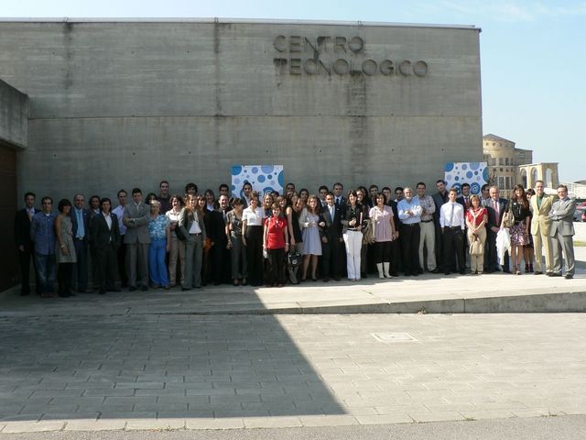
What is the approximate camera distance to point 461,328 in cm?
950

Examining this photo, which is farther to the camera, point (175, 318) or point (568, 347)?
point (175, 318)

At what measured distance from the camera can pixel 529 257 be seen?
47.5 feet

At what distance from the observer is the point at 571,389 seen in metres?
6.25

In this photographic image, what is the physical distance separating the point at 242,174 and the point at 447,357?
881cm

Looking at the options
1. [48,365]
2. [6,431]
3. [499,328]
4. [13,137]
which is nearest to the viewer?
[6,431]

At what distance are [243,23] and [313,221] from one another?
524 cm

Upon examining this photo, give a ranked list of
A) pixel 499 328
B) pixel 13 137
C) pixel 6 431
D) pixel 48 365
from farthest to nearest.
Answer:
pixel 13 137 > pixel 499 328 > pixel 48 365 > pixel 6 431

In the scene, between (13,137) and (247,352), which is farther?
(13,137)

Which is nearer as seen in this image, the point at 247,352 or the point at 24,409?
the point at 24,409

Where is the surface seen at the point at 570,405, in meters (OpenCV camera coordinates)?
(2.41, 1.61, 5.71)

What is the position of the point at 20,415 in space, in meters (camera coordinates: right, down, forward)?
(-2.22, 1.59, 5.37)

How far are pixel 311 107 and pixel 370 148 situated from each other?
1717 millimetres

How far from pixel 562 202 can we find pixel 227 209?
6821mm

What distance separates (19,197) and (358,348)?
9.95m

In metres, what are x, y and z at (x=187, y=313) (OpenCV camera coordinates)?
(-1.69, 1.50, 10.52)

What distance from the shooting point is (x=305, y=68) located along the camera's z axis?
15.9m

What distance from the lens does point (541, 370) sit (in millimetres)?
6953

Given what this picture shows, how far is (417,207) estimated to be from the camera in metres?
14.4

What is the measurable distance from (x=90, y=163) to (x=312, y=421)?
11.4 metres

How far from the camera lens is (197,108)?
1546 centimetres

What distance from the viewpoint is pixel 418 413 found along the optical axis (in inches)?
216

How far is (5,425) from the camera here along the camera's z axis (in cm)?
511
